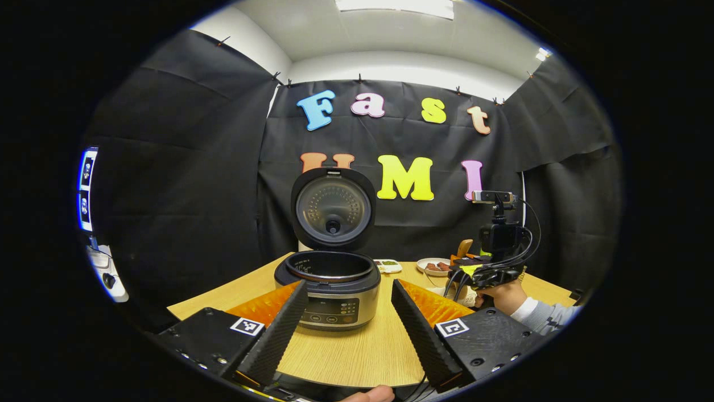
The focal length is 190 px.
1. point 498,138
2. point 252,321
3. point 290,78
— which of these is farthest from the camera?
point 290,78

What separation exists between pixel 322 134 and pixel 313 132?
0.063 metres

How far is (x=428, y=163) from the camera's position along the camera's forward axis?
105.3 cm

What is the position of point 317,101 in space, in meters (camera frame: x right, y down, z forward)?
(-0.275, -0.782, 1.060)

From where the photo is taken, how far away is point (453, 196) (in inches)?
39.77

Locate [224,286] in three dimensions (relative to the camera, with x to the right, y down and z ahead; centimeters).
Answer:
(-39.2, 28.1, 36.9)

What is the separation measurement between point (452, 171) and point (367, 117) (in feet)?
2.205

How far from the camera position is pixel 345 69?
1080 mm

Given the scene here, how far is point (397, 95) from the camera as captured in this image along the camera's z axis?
3.444 feet

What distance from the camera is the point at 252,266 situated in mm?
900

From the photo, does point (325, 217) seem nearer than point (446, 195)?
Yes

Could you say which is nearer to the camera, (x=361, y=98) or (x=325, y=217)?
(x=325, y=217)

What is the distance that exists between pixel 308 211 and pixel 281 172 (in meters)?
0.668

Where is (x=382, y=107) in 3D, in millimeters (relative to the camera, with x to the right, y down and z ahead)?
(166, -711, 1056)

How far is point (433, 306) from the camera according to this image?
9.3cm

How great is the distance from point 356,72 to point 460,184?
120.9 cm

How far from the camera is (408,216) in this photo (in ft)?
3.373

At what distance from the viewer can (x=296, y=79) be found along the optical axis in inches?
42.10

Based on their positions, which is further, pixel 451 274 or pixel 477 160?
pixel 477 160

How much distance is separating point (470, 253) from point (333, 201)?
1.025 meters

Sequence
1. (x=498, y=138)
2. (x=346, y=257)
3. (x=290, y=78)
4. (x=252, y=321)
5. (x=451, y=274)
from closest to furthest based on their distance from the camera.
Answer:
(x=252, y=321) → (x=451, y=274) → (x=346, y=257) → (x=498, y=138) → (x=290, y=78)

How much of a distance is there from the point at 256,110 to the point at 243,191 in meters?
0.587

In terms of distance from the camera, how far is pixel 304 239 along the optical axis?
18.85 inches
